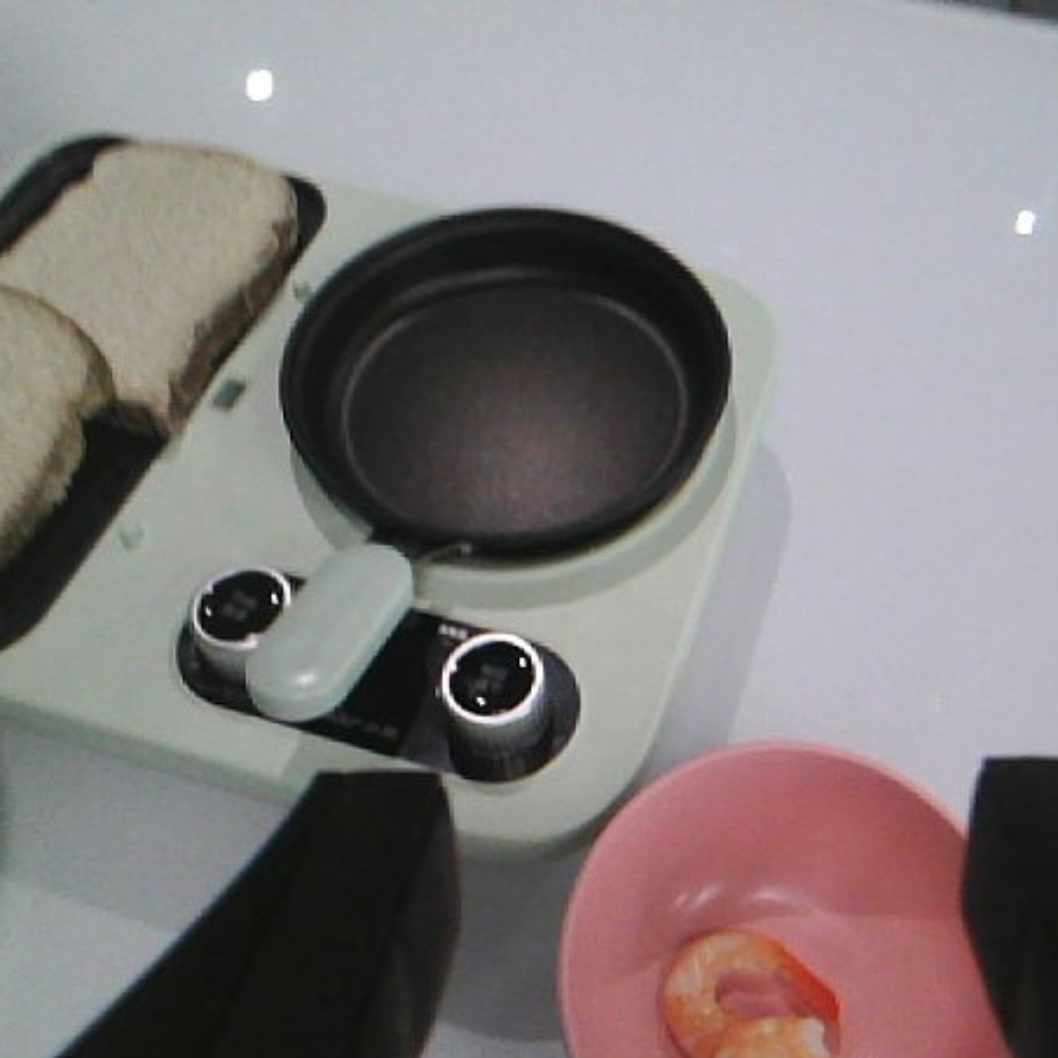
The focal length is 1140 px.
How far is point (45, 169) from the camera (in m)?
0.513
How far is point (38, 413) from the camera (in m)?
0.399
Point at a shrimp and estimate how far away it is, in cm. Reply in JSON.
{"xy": [729, 970], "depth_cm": 36.3}
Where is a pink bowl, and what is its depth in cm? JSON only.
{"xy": [801, 843], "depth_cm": 37.2}
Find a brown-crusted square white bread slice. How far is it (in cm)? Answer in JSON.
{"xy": [162, 251], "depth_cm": 45.9}
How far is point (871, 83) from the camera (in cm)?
66.4
